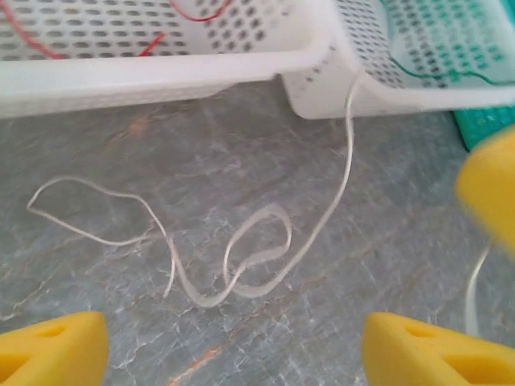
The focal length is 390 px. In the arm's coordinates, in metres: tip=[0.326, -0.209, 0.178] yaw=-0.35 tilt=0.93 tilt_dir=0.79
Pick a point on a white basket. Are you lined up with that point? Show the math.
White basket: pixel (94, 5)
Spot straight below the gripper: (101, 334)
Gap right in the image ≈ -0.032 m
Gap up in the image ≈ 0.234 m
Image right, in the arm's axes = (cos(yaw), sin(yaw)) = (cos(-0.35), sin(-0.35)) = (0.939, -0.343)
Image up, in the arm's axes = (-sin(yaw), cos(yaw)) = (0.343, 0.939)
Move = gap right × image right + gap up × image up = -0.032 × (0.939, -0.343) + 0.234 × (0.343, 0.939) = (0.050, 0.231) m
Target = tip + move = (0.326, -0.209) + (0.050, 0.231) = (0.376, 0.022) m
Length of the move = √(0.050² + 0.231²) = 0.236 m
Lined up (within 0.02 m)? 0.236 ≥ 0.02, so no
